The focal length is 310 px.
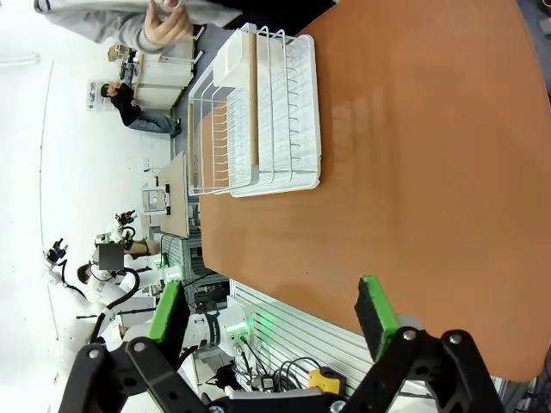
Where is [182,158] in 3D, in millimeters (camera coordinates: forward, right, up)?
(2050, -644, 362)

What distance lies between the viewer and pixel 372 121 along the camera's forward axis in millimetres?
457

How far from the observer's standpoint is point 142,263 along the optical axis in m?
2.714

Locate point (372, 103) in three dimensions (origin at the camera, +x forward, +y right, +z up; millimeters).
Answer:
(453, 150, 169)

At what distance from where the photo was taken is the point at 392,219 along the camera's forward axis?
0.435m

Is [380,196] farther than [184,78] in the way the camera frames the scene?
No

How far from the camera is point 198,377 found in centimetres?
206.4

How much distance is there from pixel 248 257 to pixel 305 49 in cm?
56.0

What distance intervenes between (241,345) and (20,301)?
5.183 meters

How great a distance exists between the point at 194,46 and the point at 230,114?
3.974 metres

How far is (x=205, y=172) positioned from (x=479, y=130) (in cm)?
100.6

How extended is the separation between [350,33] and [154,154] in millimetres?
5216

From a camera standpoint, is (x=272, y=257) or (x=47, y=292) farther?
(x=47, y=292)

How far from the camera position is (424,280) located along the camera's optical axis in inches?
15.22

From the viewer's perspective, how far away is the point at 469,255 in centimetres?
32.7

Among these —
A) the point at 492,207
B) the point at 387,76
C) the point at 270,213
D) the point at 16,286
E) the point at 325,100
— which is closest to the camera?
the point at 492,207

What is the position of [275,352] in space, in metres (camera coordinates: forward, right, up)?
(0.934, -0.005, -0.451)

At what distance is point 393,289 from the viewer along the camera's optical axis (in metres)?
0.436

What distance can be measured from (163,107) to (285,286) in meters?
4.939

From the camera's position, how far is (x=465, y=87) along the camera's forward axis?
312 millimetres

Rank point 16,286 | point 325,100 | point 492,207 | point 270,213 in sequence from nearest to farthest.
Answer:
point 492,207, point 325,100, point 270,213, point 16,286

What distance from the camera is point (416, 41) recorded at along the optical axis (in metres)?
0.363

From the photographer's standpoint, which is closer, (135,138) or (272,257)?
(272,257)
